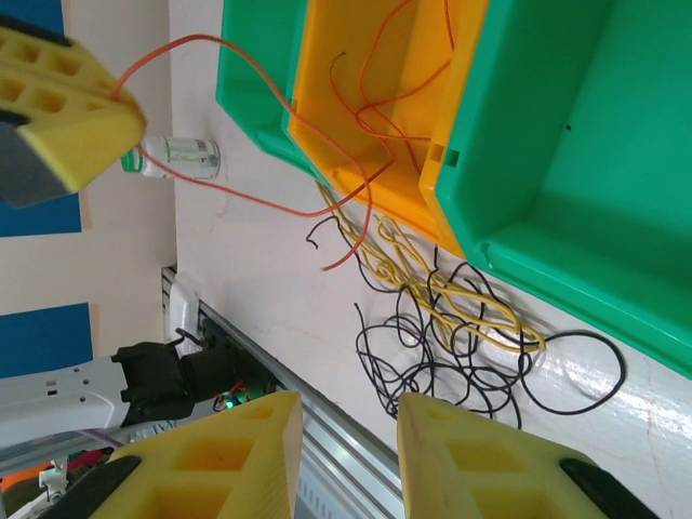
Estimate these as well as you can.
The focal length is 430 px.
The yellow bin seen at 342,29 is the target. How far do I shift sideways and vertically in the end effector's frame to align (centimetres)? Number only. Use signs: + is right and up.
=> -0.4, 8.1
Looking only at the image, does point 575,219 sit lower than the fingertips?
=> no
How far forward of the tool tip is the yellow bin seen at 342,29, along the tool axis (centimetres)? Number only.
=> 21.3
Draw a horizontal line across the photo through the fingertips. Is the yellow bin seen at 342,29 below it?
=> no
